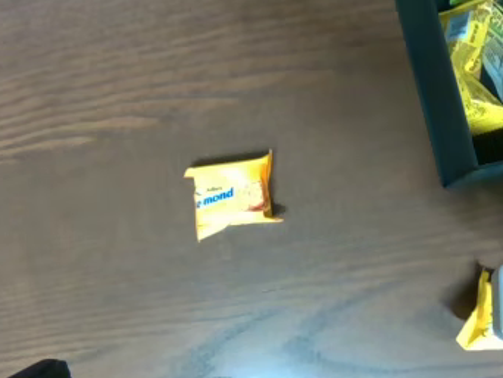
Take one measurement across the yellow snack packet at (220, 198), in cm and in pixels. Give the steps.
True size ≈ 6.1 cm
Edge pixels: (194, 204), (268, 188)
Size in the image = √((268 - 194)² + (204 - 188)²) = 76 px
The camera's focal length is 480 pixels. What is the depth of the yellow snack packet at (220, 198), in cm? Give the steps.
Depth = focal length × true size / size in the image = 480 × 6.1 / 76 = 38.5 cm
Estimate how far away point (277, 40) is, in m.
0.415
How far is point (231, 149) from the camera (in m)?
0.412
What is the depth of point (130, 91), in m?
0.424
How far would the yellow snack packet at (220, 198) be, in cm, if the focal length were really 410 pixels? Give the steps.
Depth = focal length × true size / size in the image = 410 × 6.1 / 76 = 32.9 cm
